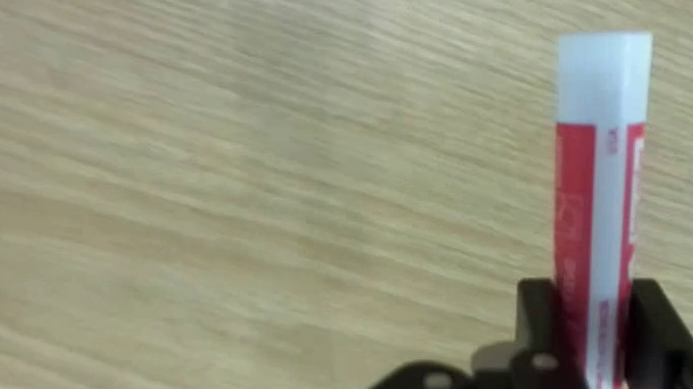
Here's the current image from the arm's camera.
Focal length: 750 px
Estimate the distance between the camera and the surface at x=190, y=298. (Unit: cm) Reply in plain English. The camera is 24.5 centimeters from the surface at x=190, y=298.
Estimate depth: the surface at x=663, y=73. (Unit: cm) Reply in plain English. 21.3 centimeters.
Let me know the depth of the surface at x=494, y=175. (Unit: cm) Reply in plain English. Close to 22.5 centimeters.
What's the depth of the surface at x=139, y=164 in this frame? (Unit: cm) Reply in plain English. The camera is 23.9 centimeters from the surface at x=139, y=164.
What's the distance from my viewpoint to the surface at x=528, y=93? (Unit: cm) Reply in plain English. 21.9 centimeters from the camera.
